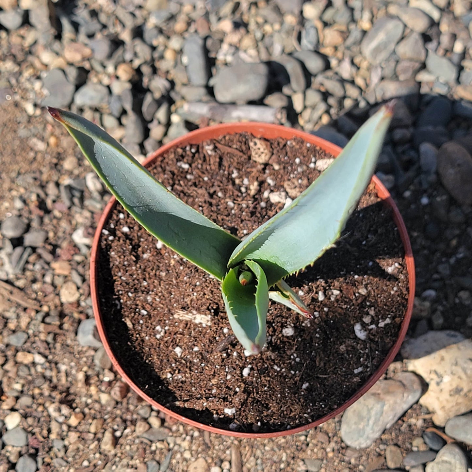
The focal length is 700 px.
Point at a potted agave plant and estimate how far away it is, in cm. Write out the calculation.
Pixel: (243, 264)
Endpoints: (48, 108), (399, 346)
Apparent span = sqrt((399 - 48)^2 + (346 - 108)^2) = 424 px
Actual span: about 12.0 cm
Distance = focal length * actual span / apparent span = 700 * 12.0 / 424 = 19.8 cm
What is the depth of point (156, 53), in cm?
34.2
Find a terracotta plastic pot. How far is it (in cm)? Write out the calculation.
Pixel: (267, 134)
Endpoints: (255, 122), (260, 436)
Apparent span = sqrt((260 - 255)^2 + (436 - 122)^2) = 314 px
Actual span: about 11.5 cm
Distance = focal length * actual span / apparent span = 700 * 11.5 / 314 = 25.6 cm
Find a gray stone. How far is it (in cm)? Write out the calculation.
Pixel: (379, 409)
Endpoints: (343, 440), (416, 376)
Apparent span = sqrt((416 - 343)^2 + (440 - 376)^2) = 97 px
Actual span: about 3.8 cm
Distance = focal length * actual span / apparent span = 700 * 3.8 / 97 = 27.4 cm
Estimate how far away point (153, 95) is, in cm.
33.6
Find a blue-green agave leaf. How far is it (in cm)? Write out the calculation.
Pixel: (151, 199)
Endpoints: (49, 107), (226, 267)
Apparent span = sqrt((226 - 49)^2 + (267 - 107)^2) = 239 px
Actual span: about 6.6 cm
Distance = focal length * actual span / apparent span = 700 * 6.6 / 239 = 19.3 cm
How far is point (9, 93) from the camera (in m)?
0.339
